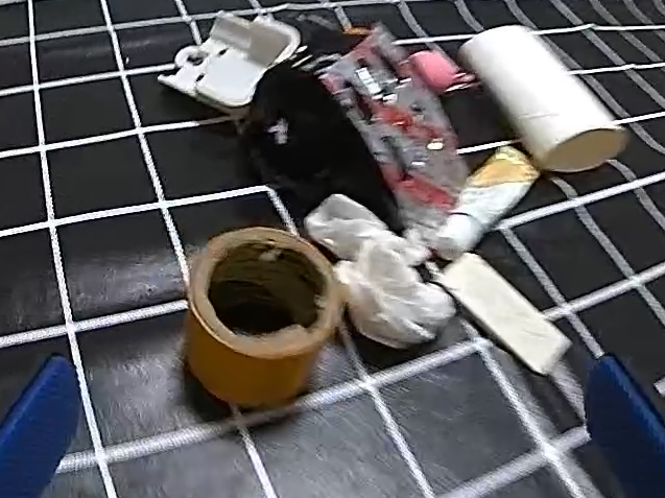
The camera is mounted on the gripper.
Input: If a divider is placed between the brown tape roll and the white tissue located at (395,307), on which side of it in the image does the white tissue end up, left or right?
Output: right
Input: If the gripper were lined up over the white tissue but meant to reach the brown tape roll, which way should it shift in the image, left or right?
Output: left
